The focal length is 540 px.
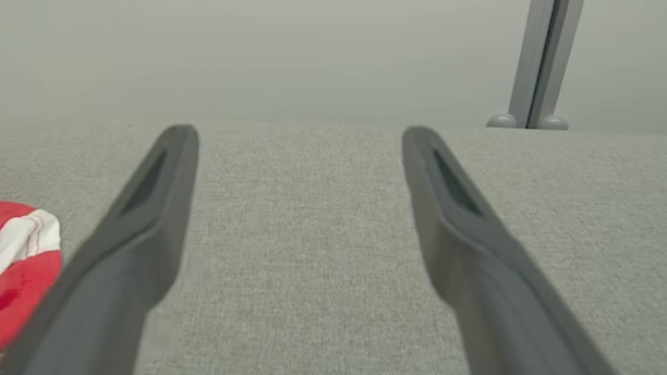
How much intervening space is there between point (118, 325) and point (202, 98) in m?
0.702

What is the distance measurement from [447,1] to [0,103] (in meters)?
0.651

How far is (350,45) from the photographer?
689mm

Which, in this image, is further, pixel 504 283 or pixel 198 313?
pixel 198 313

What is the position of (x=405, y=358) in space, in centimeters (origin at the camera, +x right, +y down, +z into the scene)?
(3.2, 7.3, 24.4)

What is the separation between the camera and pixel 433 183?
0.086 metres

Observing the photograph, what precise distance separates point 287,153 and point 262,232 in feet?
0.318

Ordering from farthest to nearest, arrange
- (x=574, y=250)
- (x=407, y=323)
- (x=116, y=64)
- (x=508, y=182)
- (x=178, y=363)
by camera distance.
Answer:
(x=116, y=64)
(x=508, y=182)
(x=574, y=250)
(x=407, y=323)
(x=178, y=363)

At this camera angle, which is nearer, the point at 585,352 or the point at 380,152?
the point at 585,352

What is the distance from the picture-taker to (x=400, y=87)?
720 millimetres

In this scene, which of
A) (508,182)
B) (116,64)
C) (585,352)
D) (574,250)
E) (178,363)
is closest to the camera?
(585,352)

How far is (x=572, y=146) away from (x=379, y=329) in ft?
0.834

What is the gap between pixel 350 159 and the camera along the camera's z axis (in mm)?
386

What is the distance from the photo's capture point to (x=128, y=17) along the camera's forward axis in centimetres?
67.4

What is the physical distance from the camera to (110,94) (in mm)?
740

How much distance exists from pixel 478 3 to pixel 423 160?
62.8cm

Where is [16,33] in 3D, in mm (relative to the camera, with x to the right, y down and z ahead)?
(-434, -209, 691)

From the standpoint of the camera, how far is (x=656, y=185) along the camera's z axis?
0.368 meters

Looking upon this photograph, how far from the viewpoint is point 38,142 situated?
1.349ft

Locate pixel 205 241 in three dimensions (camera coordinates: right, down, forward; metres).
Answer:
(-0.071, 0.030, 0.304)

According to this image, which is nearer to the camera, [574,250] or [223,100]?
[574,250]

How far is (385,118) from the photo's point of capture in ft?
2.447

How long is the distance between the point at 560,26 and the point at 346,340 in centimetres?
58.1
